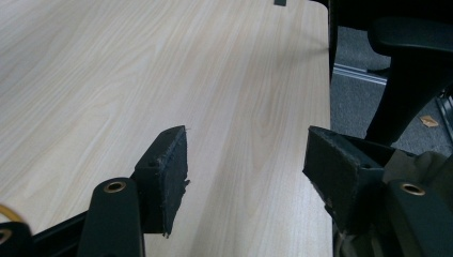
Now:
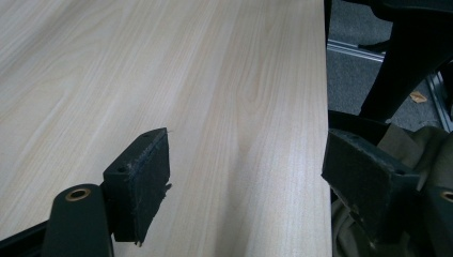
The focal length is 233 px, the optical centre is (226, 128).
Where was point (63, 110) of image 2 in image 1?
[108, 130]
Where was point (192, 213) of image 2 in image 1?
[214, 219]
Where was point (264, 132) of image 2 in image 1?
[275, 152]
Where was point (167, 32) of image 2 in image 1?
[192, 65]
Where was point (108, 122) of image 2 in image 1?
[145, 141]
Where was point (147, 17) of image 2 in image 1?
[176, 52]
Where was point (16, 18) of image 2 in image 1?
[72, 54]
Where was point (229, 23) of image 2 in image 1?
[245, 57]
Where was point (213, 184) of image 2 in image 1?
[231, 195]
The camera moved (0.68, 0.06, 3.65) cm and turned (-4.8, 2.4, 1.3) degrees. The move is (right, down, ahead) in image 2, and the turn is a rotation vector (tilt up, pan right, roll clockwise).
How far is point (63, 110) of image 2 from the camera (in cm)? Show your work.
In image 1: (108, 130)
Lens distortion: small
Corrected for the turn = (108, 130) rotated by (4.8, -2.4, -1.3) degrees = (95, 113)
Parallax in x = 95 − 63 = 32 px
Pixels from centre = 95 − 226 = -131 px
Depth = (focal length × move right − pixels from centre × move ahead) ÷ parallax = (233 × 0.68 − (-131) × 3.65) ÷ 32 = (158.44 − (-478.15)) ÷ 32 = 636.59 ÷ 32 = 19.9 cm
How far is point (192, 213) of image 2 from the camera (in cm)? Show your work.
In image 1: (214, 219)
Lens distortion: small
Corrected for the turn = (214, 219) rotated by (4.8, -2.4, -1.3) degrees = (206, 198)
Parallax in y = 198 − 213 = -15 px
Pixels from centre = 198 − 128 = 70 px
Depth = (focal length × move down − pixels from centre × move ahead) ÷ parallax = (233 × 0.06 − 70 × 3.65) ÷ (-15) = (13.98 − 255.5) ÷ (-15) = -241.52 ÷ (-15) = 16.1 cm
